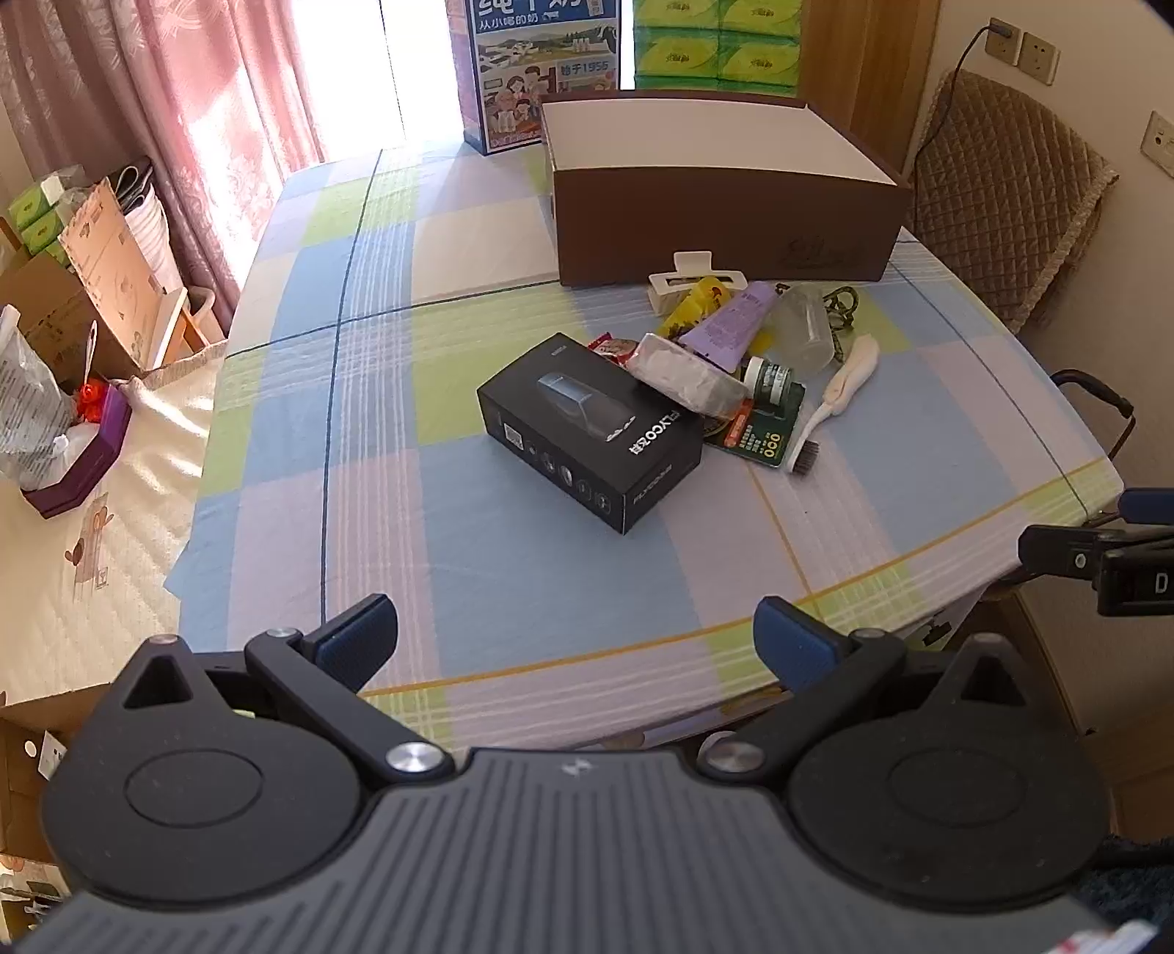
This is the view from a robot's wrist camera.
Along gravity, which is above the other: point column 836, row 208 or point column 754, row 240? point column 836, row 208
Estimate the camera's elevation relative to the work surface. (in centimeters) 30.2
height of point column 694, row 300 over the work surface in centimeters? 2.1
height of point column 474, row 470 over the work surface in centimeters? 0.0
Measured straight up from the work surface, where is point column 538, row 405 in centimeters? 4.4
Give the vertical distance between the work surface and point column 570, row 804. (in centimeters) 23.7
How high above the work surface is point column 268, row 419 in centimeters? 0.0
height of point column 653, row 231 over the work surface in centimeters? 5.6
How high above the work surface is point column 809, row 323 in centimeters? 3.9
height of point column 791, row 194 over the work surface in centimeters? 9.7
